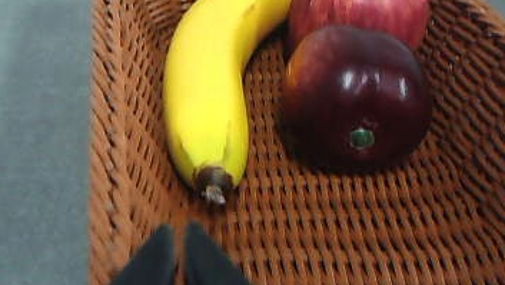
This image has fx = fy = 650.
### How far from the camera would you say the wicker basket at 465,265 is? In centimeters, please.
It's 25.6 cm away.

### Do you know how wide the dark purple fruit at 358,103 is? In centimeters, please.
6.3 cm wide.

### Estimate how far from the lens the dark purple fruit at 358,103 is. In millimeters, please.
About 272 mm.

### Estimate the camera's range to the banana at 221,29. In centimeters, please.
I'd estimate 32.7 cm.

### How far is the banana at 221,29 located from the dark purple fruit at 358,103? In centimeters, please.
Approximately 8.5 cm.

